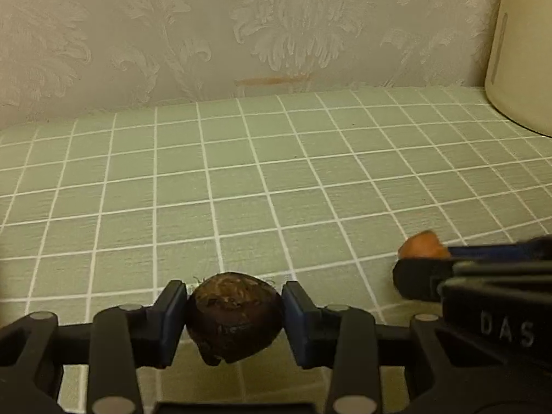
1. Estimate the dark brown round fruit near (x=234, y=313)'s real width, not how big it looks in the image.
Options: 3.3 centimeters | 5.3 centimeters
3.3 centimeters
